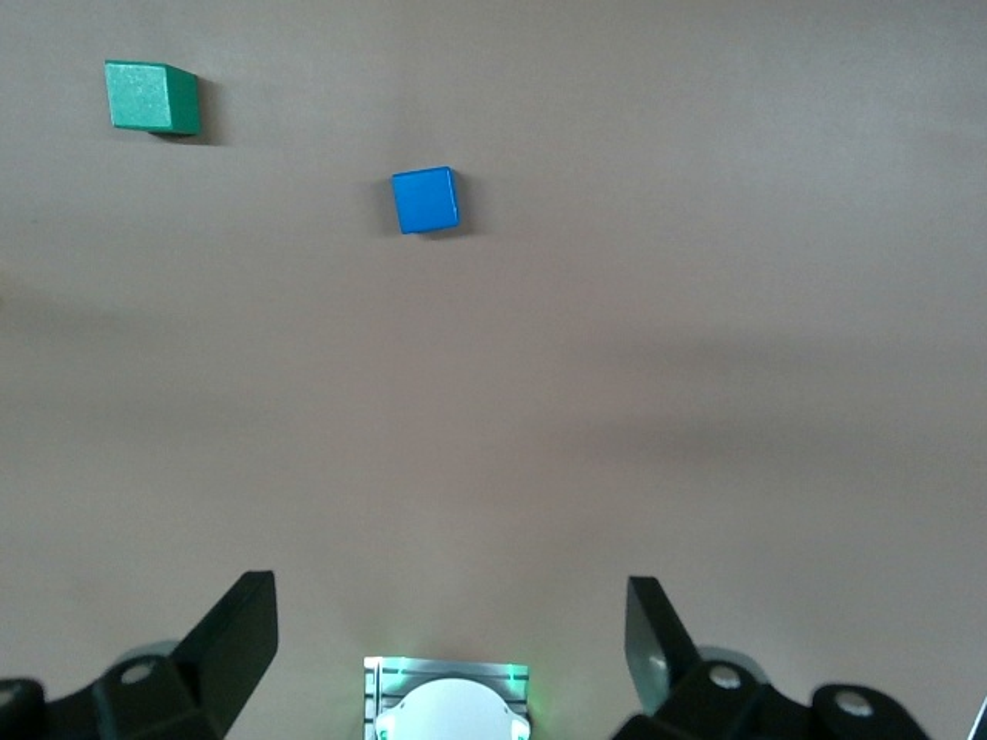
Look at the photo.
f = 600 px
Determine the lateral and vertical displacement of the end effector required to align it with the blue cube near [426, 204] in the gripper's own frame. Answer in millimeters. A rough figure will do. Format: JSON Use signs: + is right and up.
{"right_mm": -45, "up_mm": 160}

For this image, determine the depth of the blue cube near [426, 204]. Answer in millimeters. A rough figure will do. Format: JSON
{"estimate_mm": 499}

